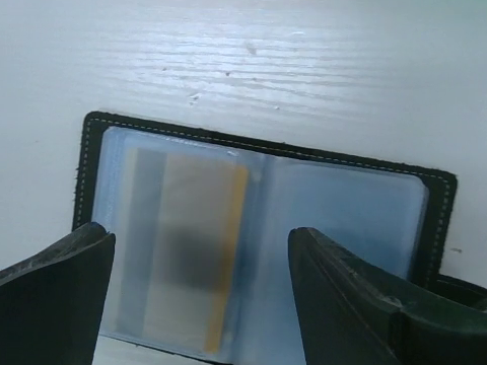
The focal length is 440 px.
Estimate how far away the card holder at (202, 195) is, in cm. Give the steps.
Physical size ≈ 9.9 cm
Opposite edges: (233, 364), (272, 143)
Size in pixels = √((272 − 233)² + (364 − 143)²) = 224 px
Depth = focal length × physical size / size in pixels = 440 × 9.9 / 224 = 19.4 cm
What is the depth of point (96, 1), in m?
0.199
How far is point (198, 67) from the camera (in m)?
0.192
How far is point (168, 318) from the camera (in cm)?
19.8
